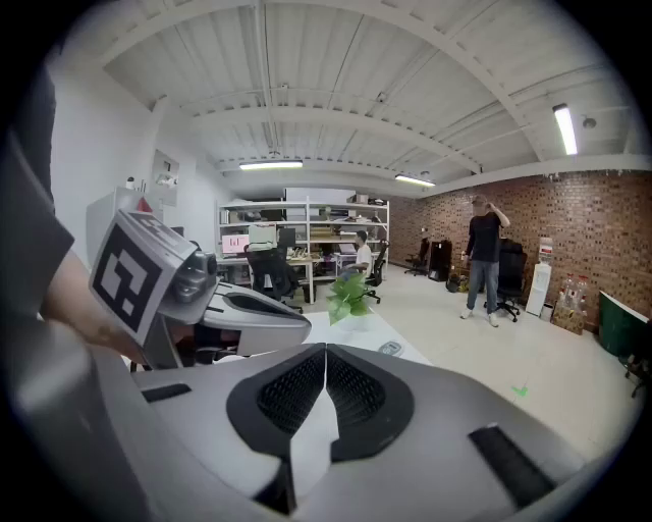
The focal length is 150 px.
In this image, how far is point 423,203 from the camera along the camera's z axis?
4.22 metres

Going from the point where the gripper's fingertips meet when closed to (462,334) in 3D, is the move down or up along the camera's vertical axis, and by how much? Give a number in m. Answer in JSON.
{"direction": "down", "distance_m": 0.812}

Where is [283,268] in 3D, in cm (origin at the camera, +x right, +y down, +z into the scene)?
(-51.4, 5.0, 176.7)

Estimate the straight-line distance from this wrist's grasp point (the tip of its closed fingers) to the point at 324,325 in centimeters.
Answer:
51.6

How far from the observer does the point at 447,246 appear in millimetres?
3418

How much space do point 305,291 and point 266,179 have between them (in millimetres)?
2747

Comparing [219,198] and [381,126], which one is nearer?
[381,126]

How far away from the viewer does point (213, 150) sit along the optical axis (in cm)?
209.3

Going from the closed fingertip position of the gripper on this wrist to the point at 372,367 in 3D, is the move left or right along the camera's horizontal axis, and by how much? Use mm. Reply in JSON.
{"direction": "right", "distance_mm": 32}

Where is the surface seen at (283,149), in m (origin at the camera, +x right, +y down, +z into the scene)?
(-0.869, -2.286, 2.578)

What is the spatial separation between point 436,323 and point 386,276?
234.4 cm

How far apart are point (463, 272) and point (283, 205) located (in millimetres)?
4503

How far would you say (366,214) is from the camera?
394.0 cm

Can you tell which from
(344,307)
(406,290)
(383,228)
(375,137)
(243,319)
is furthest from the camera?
(383,228)

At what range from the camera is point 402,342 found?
46.4cm

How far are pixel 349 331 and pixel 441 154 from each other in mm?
3429

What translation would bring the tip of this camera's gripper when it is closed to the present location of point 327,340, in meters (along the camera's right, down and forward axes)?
(0.007, 0.207, 0.392)

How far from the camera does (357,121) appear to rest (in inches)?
68.09

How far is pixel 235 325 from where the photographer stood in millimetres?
94

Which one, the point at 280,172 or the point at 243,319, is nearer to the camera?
the point at 243,319

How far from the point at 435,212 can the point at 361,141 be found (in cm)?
300.3

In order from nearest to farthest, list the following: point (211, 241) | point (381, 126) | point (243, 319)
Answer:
point (243, 319) → point (381, 126) → point (211, 241)

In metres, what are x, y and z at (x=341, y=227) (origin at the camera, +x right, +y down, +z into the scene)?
(0.335, -0.857, 3.535)

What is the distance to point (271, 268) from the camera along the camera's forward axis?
5.547ft

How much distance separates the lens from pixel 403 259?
16.494 feet

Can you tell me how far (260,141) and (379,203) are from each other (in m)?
2.83
